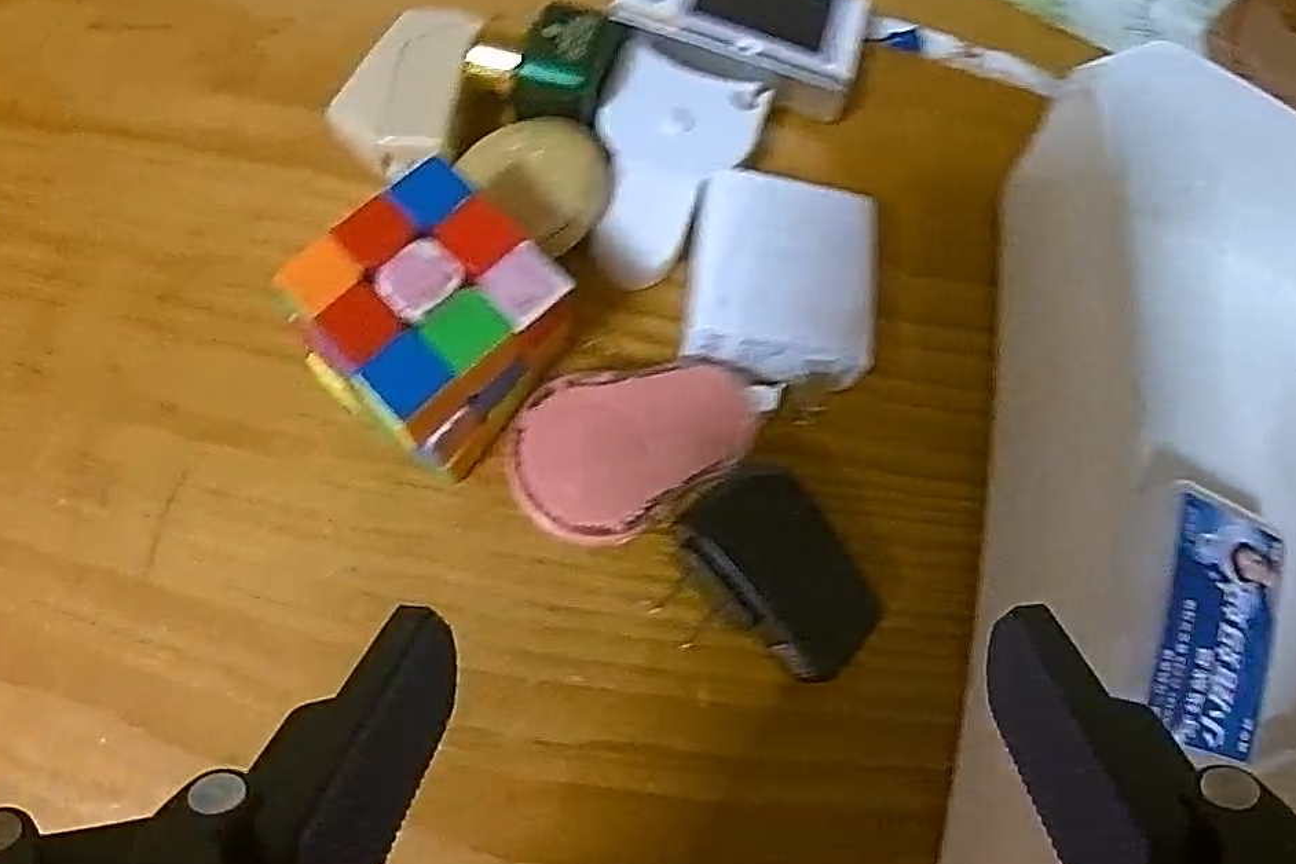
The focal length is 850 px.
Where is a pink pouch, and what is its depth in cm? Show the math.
Location: (629, 446)
Edge pixels: (505, 471), (755, 439)
Apparent size = √((755 − 505)² + (471 − 439)²) = 252 px
Real size ≈ 7.1 cm
Distance = focal length × real size ÷ apparent size = 850 × 7.1 ÷ 252 = 23.9 cm
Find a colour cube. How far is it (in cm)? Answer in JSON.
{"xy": [424, 300], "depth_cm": 19.4}
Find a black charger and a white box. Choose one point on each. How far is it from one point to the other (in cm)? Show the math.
Black charger: pixel (782, 568), depth ≈ 22.2 cm
White box: pixel (782, 274), depth ≈ 24.6 cm
Difference across the image ≈ 8.2 cm
Depth difference = 24.6 − 22.2 = 2.4 cm
Total distance = √(difference across the image² + depth difference²) = √(8.2² + 2.4²) = 8.5 cm
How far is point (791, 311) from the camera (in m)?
0.242
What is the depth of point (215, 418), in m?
0.226
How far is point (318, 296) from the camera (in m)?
0.190
